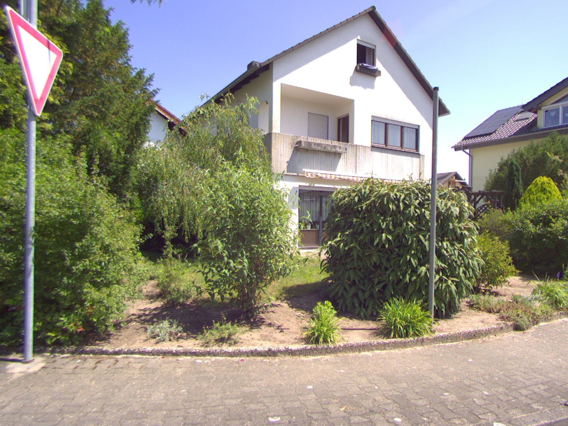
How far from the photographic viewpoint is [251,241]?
4.61 metres

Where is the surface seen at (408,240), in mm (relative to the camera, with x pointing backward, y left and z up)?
(-4996, -1696, -361)

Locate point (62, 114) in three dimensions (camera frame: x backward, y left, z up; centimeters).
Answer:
(-686, 403, 172)

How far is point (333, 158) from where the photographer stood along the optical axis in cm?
1292

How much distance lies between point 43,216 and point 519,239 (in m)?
9.67

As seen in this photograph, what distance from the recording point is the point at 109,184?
8.80m

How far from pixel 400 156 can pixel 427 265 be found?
1100cm

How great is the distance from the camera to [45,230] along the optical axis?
12.4 feet

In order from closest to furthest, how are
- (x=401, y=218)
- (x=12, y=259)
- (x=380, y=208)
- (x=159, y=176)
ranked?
(x=12, y=259), (x=401, y=218), (x=380, y=208), (x=159, y=176)

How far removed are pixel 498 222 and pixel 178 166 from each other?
9.50 metres

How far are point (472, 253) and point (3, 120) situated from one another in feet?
23.5

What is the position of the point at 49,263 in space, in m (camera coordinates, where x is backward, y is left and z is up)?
(-3.62, 2.25, -0.47)

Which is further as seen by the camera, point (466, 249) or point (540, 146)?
point (540, 146)

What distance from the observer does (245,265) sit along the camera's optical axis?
4.49 metres

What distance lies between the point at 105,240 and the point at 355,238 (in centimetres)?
321

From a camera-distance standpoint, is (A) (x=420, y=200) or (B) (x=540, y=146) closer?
(A) (x=420, y=200)

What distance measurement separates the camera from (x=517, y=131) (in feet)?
77.0

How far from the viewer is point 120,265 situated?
168 inches

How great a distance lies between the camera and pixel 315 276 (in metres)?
6.91

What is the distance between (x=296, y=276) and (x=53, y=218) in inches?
173

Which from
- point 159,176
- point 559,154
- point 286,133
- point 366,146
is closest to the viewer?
point 159,176

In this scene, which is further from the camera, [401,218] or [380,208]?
[380,208]

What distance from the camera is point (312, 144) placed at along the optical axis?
1218cm
